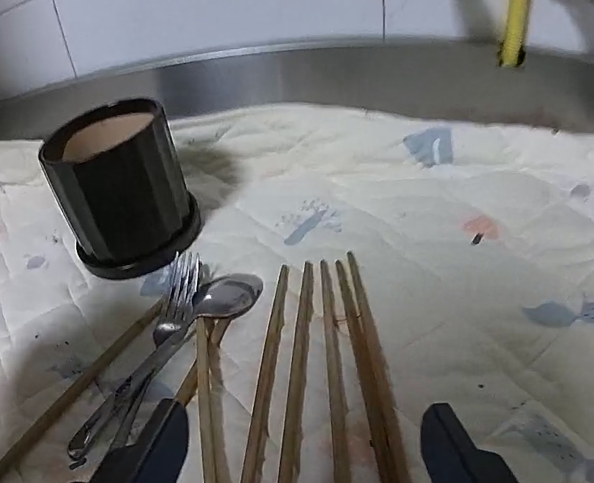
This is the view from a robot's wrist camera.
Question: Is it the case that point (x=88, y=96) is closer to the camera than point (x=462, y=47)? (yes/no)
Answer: No

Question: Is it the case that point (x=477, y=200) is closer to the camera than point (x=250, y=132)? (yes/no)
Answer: Yes

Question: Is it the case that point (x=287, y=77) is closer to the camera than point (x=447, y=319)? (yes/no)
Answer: No

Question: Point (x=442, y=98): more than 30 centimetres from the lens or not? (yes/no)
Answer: Yes

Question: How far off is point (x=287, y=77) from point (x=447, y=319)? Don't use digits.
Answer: Twenty-six centimetres

